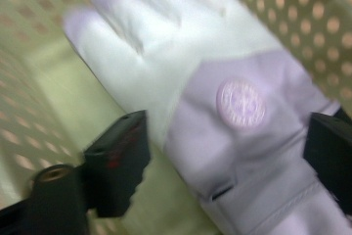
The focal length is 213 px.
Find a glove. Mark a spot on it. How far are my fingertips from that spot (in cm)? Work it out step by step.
Where the fingertips would meet: pixel (225, 131), depth ~ 11.4 cm
Glove: pixel (235, 122), depth ~ 11.4 cm
Forward = object depth - fingertip depth = 11.4 - 11.4 = 0.0 cm
Right of the fingertips ~ 0.5 cm
Down from the fingertips ~ -0.5 cm
Distance = sqrt(forward**2 + right**2 + down**2) = sqrt(0.0**2 + 0.5**2 + (-0.5)**2) = 0.7 cm
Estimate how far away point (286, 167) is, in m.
0.11
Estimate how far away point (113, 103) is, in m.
0.18
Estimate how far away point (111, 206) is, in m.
0.06
